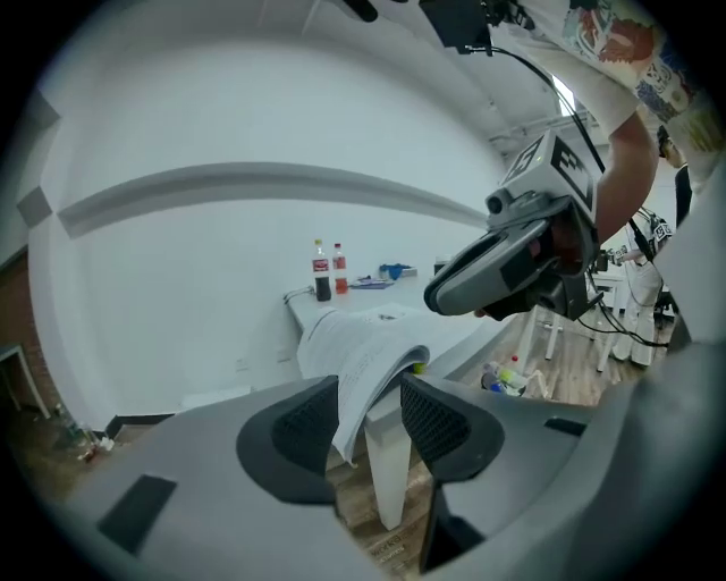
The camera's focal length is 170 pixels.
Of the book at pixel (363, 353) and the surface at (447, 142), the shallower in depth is the book at pixel (363, 353).
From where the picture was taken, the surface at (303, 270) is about 102.1 cm away.
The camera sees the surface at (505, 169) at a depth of 237.5 cm.
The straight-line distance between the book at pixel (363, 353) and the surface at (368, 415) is 7.2 cm.
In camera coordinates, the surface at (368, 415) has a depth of 13.4 cm.
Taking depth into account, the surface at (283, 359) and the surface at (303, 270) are 58.7 cm apart.
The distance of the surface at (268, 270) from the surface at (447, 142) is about 215.2 cm.
